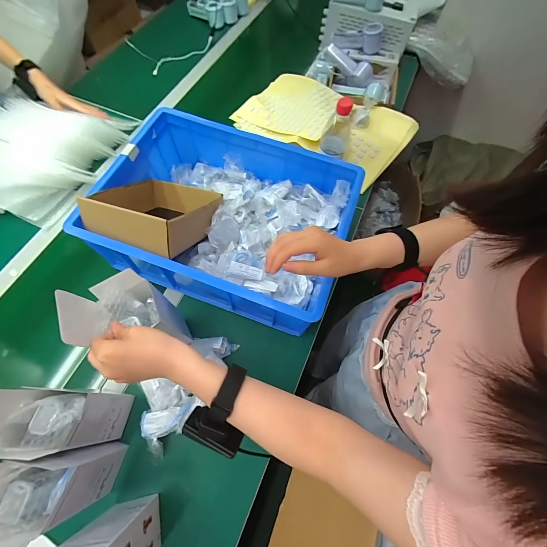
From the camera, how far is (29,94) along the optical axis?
73.4cm

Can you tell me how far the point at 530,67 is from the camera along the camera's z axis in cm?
114.3

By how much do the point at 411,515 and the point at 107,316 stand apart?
1.233 feet

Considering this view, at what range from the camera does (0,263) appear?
37.44 inches

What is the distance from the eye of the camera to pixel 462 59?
101.9cm

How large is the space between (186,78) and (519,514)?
51.29 inches

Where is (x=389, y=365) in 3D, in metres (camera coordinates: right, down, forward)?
(0.149, 0.119, 0.351)

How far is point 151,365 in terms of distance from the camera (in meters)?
0.315

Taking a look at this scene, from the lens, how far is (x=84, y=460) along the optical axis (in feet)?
1.208

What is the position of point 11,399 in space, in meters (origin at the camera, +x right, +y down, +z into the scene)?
(-0.323, 0.155, 0.336)

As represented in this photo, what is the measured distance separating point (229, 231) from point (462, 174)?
1185mm

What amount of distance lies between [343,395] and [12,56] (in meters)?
1.101

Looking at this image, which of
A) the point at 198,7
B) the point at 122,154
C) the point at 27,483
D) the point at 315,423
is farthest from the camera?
the point at 198,7

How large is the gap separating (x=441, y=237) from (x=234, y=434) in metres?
0.355

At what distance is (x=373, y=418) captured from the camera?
1.419 ft

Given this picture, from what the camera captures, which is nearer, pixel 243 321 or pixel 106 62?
pixel 243 321

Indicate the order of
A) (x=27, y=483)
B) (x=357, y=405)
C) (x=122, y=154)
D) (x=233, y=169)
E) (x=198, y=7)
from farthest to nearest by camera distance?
(x=198, y=7) → (x=233, y=169) → (x=122, y=154) → (x=357, y=405) → (x=27, y=483)

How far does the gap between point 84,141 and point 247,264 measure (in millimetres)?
520

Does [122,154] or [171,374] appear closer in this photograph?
[171,374]

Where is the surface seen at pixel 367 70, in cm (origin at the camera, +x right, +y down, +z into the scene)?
(27.7, -59.6, 80.1)

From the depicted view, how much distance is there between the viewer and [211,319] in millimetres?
583

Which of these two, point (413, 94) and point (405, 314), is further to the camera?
point (413, 94)

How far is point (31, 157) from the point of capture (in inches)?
23.71
